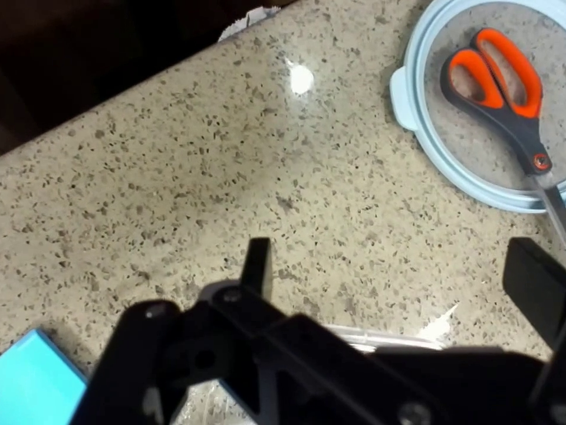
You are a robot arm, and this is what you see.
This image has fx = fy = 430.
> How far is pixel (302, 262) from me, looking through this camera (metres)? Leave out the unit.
0.286
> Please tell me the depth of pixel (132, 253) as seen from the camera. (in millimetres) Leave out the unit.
275
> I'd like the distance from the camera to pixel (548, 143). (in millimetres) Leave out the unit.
321
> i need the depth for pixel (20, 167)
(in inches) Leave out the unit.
10.8
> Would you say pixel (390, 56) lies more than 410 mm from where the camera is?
no
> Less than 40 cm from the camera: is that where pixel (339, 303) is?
yes
